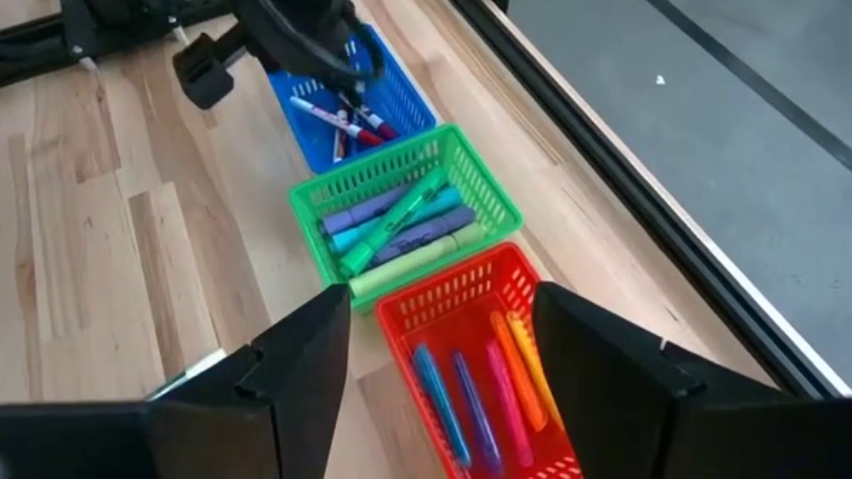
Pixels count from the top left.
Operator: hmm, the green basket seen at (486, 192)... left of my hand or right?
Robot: Right.
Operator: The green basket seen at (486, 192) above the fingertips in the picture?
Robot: Yes.
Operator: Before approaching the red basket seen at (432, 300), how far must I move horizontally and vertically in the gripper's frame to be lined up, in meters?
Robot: Aligning the claw with the red basket seen at (432, 300) in the gripper frame takes 0.011 m to the right and 0.120 m down.
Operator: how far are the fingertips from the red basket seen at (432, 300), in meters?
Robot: 0.237 m.
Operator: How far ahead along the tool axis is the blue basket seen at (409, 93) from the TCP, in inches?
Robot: About 13.1 in, forward only.
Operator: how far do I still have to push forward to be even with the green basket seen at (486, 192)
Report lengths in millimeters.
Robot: About 263 mm, forward only.
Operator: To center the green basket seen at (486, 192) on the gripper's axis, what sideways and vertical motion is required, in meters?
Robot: Move 0.056 m to the right and 0.054 m down.
